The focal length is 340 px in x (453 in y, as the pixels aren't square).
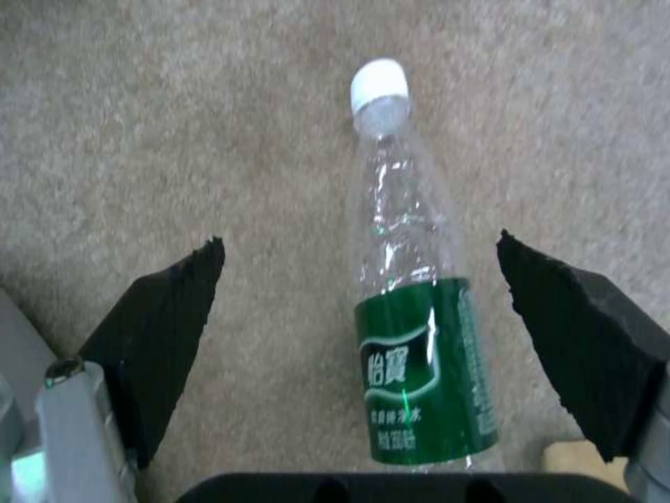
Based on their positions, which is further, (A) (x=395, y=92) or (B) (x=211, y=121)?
(B) (x=211, y=121)

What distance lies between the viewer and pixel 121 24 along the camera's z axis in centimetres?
22.8

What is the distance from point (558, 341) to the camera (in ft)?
0.312

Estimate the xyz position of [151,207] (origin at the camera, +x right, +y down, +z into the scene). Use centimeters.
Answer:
(-11.7, -2.2, 21.3)

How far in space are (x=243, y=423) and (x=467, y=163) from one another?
6.78 inches

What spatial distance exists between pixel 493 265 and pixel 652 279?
8.3cm

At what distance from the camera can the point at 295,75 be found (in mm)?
215

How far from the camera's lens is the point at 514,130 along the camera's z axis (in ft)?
0.652

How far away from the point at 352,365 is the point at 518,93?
0.507 ft

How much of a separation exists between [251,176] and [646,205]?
0.226 meters

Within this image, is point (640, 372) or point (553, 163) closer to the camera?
point (640, 372)

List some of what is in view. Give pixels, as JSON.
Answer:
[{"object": "clear bottle", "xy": [407, 308]}]

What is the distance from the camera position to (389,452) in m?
0.138

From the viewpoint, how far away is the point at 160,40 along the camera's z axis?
0.224 metres

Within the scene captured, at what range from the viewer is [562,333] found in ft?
0.306

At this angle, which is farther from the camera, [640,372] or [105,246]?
[105,246]

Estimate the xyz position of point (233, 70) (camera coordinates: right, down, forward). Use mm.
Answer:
(-67, -88, 218)

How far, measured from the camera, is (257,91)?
216 millimetres
